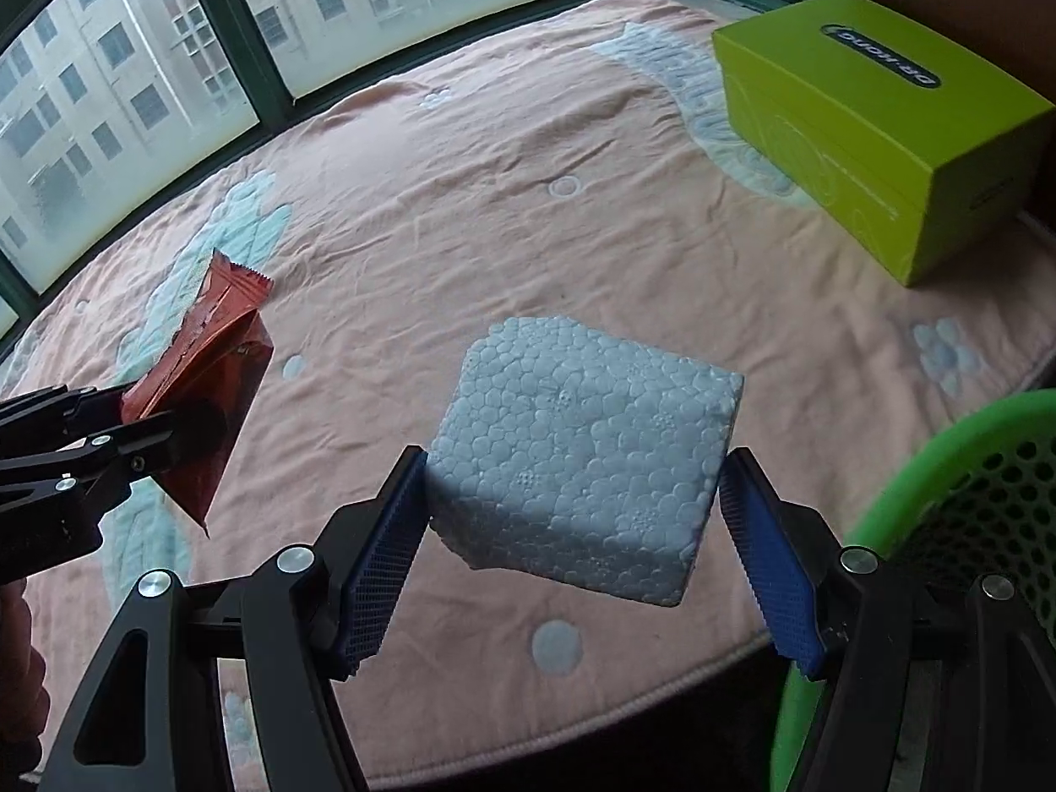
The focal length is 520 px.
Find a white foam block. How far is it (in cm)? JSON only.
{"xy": [574, 456], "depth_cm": 10.4}
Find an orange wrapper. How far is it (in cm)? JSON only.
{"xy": [218, 357], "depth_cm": 13.9}
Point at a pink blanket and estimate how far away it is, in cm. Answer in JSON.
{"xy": [556, 166], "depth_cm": 39.5}
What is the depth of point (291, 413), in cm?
29.3
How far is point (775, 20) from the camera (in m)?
0.31
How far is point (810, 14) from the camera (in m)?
0.30
